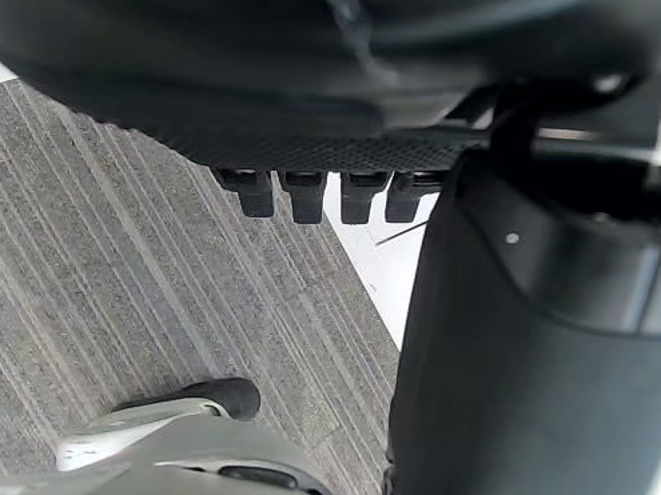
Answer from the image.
Calculate the distance from the spot at <262, 154> to the spot at <95, 3>. (Unit: centimeters)
Answer: 3.9 centimeters
Say how far the spot at <32, 258> is from the spot at <465, 404>. (Unit: centimeters)
Answer: 63.4 centimeters
At what distance from the camera does the spot at <71, 115> appear, in centimeters?
Answer: 57.9 centimeters
How far off is the spot at <410, 162> from whoever took this picture, in centimeters?
Answer: 7.8 centimeters
how far away is the spot at <465, 404> from the camera in this shot
(Unit: centimeters)
Answer: 5.4 centimeters
Looking at this photo, is the spot at <262, 154> or the spot at <32, 258> farther from where the picture was taken?
Answer: The spot at <32, 258>
From where this photo was taken, how far away is the spot at <95, 3>, in centimeters?
Answer: 4.5 centimeters
